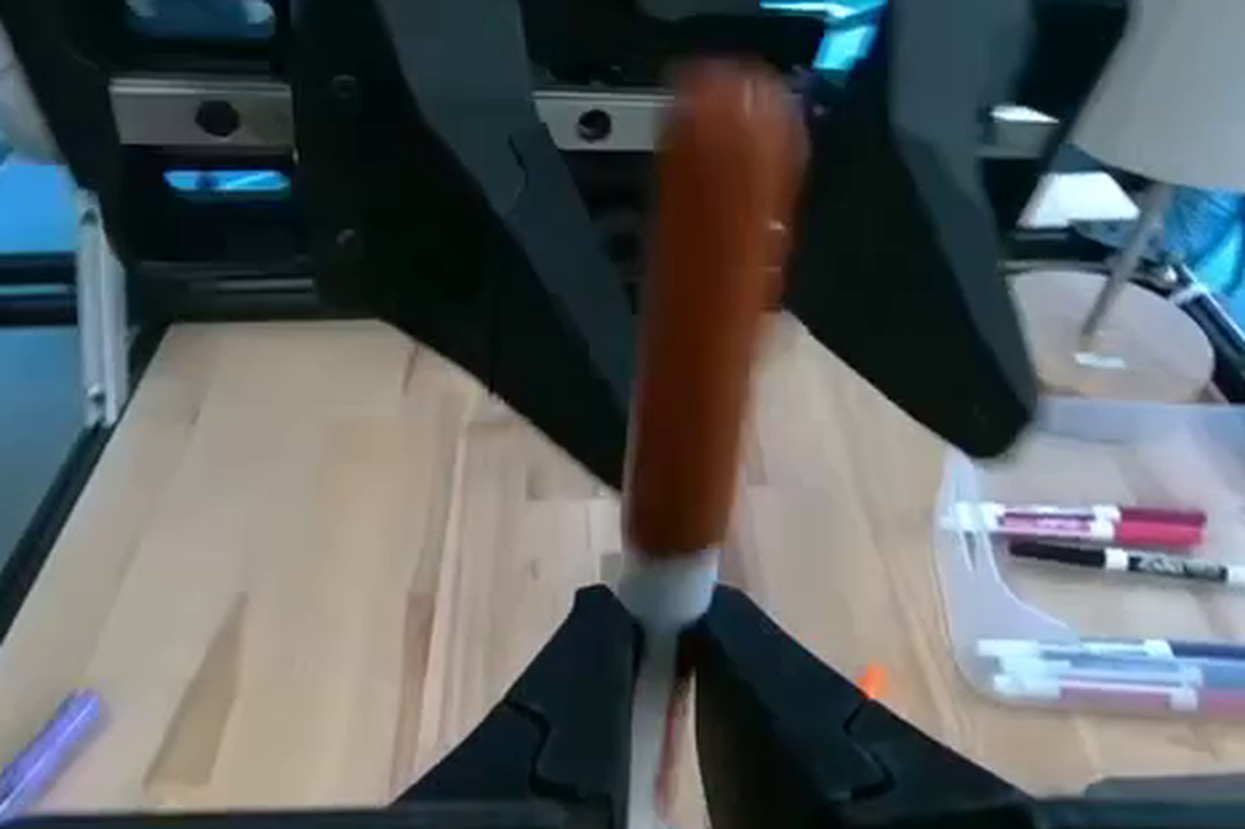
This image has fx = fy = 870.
Query: Ignore everything else; how wide is the brown cap? Report lengths in centimetres. Answer in JSON.
Result: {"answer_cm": 1.1}
Query: Please tell me how long the brown cap is. Report lengths in centimetres. Answer in JSON.
Result: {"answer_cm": 4.6}
Query: which is nearer, the brown cap or the purple marker at [38, 766]
Answer in JSON.
Result: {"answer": "brown cap"}
